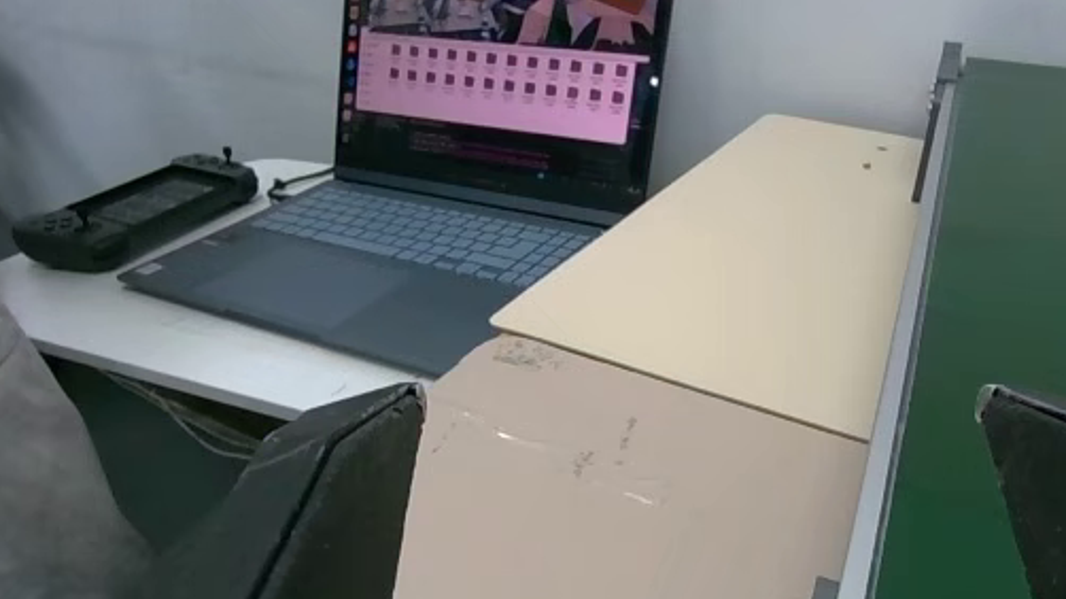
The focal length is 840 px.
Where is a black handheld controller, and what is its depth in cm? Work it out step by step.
Location: (141, 200)
Edge pixels: (32, 258), (251, 172)
Size in pixels = √((251 - 32)² + (258 - 172)²) = 235 px
Real size ≈ 19.6 cm
Distance from the camera = focal length × real size / size in pixels = 840 × 19.6 / 235 = 70.1 cm
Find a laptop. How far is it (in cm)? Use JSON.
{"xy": [476, 120], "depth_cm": 74.8}
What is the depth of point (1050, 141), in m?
0.437
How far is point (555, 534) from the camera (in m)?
0.278
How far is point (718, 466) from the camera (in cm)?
31.4
